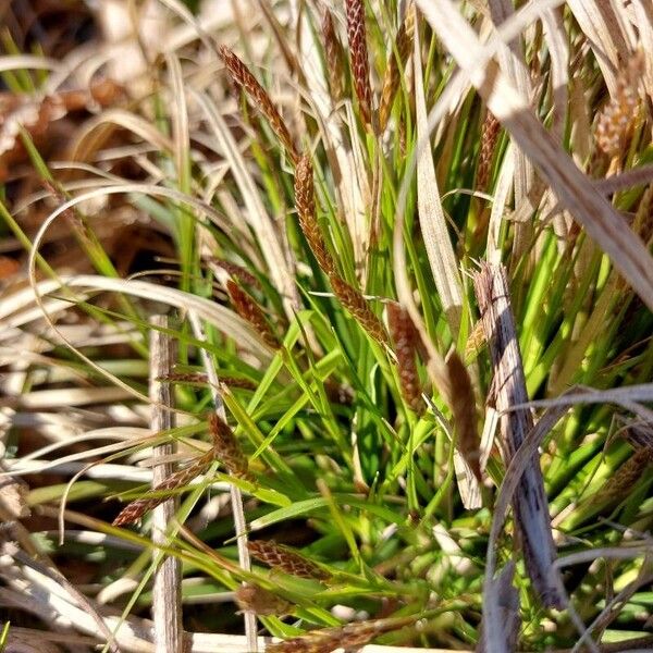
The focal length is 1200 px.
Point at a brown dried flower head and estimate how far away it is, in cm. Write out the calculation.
Position in the image: (258, 98)
Edge pixels: (221, 46), (298, 158)
Apparent size = sqrt((298 - 221)^2 + (158 - 46)^2) = 136 px
True size: about 1.7 cm
Depth = focal length * true size / apparent size = 1200 * 1.7 / 136 = 15.0 cm
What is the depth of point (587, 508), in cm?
16.9
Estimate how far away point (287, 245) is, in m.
0.193
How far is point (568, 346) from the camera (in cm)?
17.4
